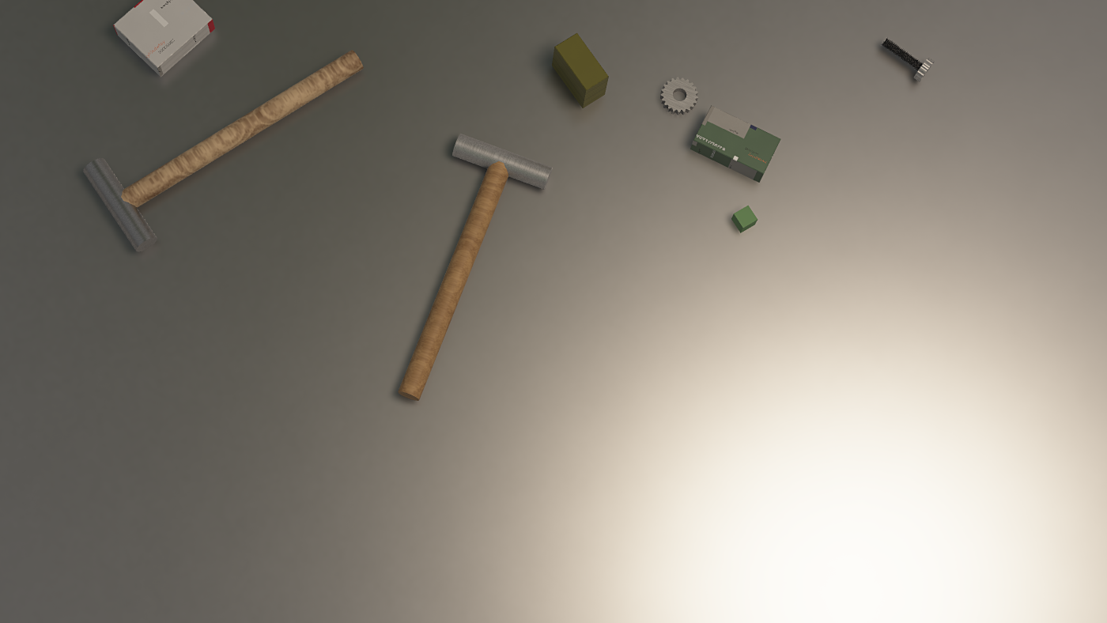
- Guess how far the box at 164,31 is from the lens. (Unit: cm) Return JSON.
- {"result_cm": 220}
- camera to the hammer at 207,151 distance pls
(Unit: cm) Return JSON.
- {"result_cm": 217}
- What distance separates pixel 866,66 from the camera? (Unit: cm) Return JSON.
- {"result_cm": 227}
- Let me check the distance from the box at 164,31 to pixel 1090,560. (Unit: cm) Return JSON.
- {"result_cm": 118}
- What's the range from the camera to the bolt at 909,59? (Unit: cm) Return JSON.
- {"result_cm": 225}
